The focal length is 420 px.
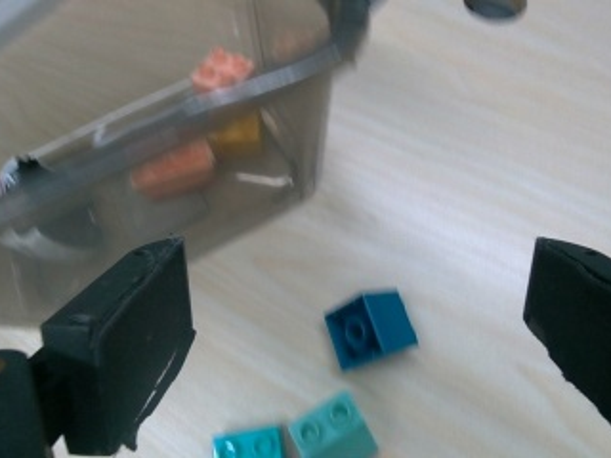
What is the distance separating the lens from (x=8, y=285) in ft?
0.595

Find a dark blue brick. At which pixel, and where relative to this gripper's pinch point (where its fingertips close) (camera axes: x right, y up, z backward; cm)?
(371, 327), offset (2.0, -4.2, -9.4)

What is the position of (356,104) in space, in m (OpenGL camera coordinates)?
(0.036, 0.087, -0.289)

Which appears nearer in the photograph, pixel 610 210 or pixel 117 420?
pixel 117 420

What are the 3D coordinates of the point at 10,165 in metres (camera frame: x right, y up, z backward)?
(-0.165, 0.036, -0.237)

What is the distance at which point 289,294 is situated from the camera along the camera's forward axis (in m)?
0.240

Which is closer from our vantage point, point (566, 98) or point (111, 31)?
point (566, 98)

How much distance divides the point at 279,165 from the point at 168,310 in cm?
19.3

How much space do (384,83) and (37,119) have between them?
0.251m

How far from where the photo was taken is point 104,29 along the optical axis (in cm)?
33.5

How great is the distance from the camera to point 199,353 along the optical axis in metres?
0.231

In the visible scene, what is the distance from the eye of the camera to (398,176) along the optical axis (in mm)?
264

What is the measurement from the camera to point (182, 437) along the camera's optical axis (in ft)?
0.704

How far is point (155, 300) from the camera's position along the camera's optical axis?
3.11 inches

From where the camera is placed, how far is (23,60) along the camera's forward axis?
328 mm

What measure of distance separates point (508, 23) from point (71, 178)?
32.3cm

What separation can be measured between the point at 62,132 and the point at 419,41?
267 mm
